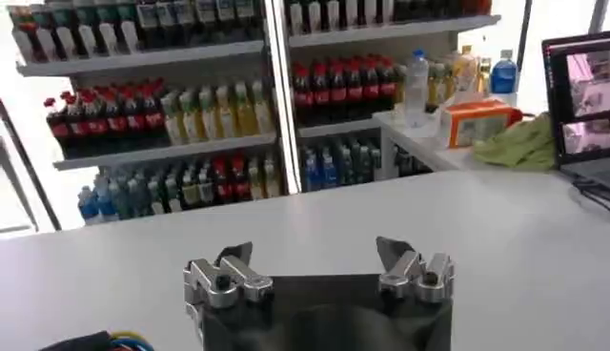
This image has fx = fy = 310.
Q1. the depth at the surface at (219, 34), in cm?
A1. 119.3 cm

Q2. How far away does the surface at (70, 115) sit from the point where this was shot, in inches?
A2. 46.2 in

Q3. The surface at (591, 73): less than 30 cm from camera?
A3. no

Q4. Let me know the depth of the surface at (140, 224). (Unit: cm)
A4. 55.5 cm

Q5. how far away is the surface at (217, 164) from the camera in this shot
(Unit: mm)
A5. 1356 mm

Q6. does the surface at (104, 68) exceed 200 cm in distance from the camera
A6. no

